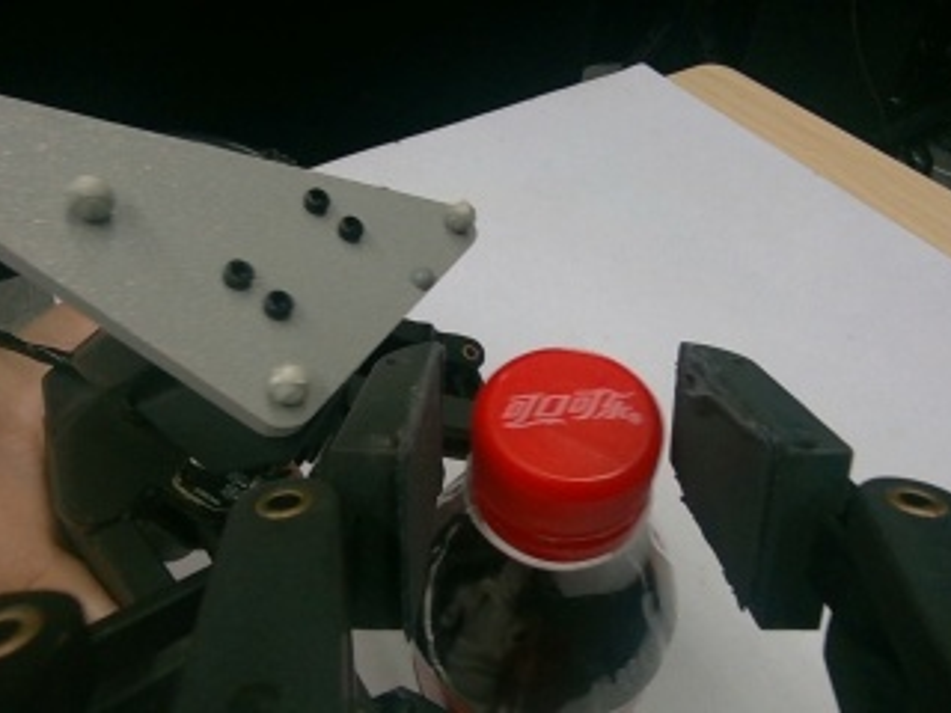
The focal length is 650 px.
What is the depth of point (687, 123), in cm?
51.4
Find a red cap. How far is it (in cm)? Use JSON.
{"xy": [563, 438], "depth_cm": 9.2}
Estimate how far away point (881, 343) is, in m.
0.359
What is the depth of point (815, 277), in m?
0.395
